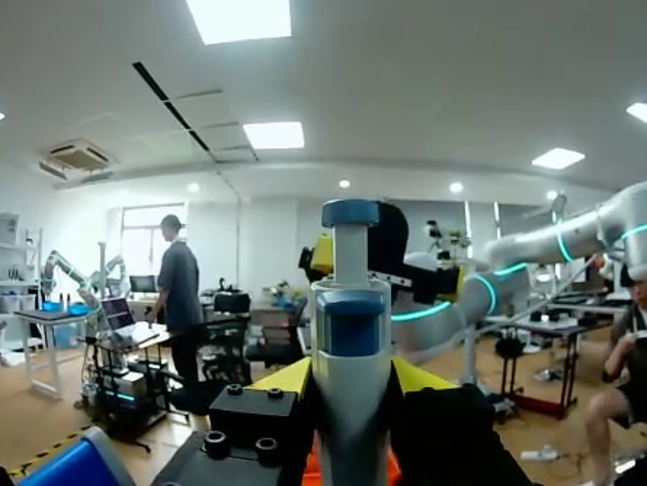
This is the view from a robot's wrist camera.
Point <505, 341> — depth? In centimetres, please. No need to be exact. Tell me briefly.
Around 354 centimeters.
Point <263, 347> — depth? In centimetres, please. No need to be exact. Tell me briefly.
Around 256 centimeters.
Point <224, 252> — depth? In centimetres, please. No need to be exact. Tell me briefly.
Around 516 centimeters.
